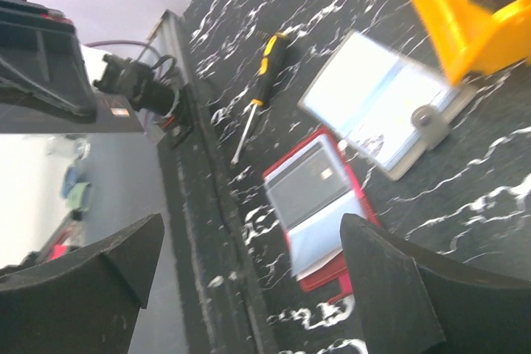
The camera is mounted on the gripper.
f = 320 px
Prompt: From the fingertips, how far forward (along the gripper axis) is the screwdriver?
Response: 34.5 cm.

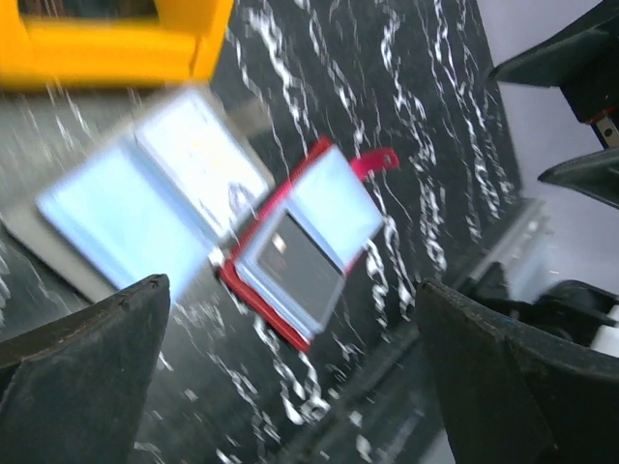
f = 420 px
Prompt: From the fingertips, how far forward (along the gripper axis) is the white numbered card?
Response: 14.7 cm.

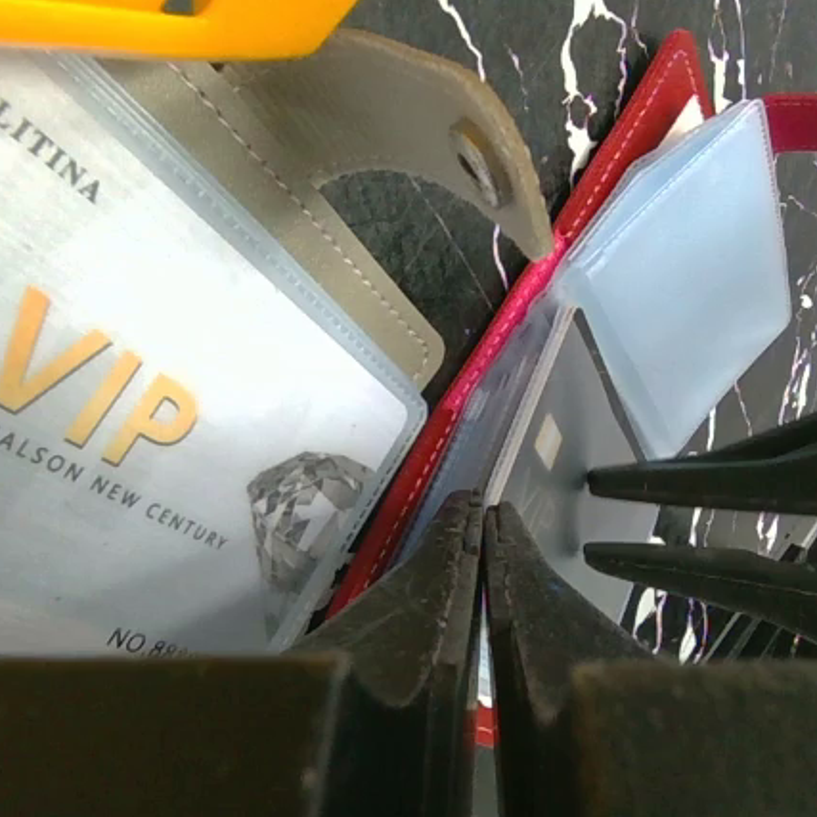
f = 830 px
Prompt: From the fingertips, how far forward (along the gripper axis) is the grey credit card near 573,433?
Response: 3.0 cm.

